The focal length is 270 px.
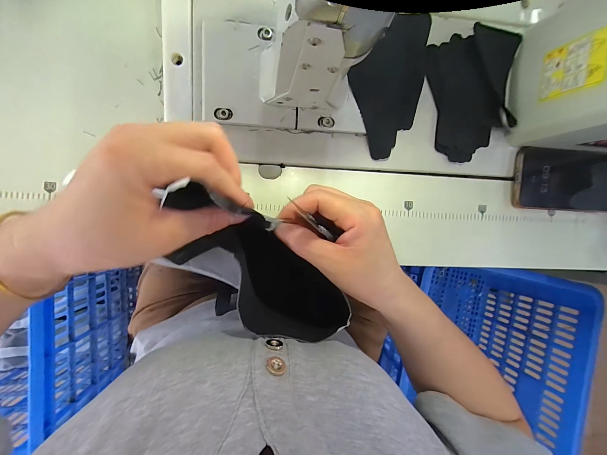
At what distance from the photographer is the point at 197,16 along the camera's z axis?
28.3 centimetres

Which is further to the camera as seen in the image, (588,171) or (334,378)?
(588,171)

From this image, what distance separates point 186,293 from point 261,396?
0.307 m

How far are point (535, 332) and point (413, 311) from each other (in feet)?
2.263

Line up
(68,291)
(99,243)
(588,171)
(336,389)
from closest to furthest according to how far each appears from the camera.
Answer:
1. (99,243)
2. (336,389)
3. (588,171)
4. (68,291)

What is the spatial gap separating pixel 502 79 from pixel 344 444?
40.8cm

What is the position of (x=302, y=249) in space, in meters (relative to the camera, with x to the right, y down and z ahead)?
(-0.001, 0.017, 0.206)

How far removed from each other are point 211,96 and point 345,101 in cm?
14.6

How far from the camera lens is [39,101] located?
0.959 feet

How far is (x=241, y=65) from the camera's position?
286mm

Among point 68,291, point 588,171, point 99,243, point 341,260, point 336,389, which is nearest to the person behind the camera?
point 99,243

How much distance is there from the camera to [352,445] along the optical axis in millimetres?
157

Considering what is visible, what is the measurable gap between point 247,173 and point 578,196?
1.645 ft

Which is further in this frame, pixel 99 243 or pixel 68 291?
pixel 68 291

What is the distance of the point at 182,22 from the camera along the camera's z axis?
11.24 inches

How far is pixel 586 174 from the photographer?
39.7cm

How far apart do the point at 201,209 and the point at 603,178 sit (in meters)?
0.531

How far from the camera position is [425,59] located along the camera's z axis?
1.001 ft

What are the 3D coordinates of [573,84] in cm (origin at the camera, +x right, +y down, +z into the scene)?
(25.9, -13.7, 25.9)

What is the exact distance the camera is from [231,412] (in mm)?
147

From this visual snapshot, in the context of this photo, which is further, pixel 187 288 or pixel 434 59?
pixel 187 288

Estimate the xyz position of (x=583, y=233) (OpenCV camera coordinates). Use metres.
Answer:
(0.375, 0.008, 0.361)

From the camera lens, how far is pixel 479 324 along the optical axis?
0.831m
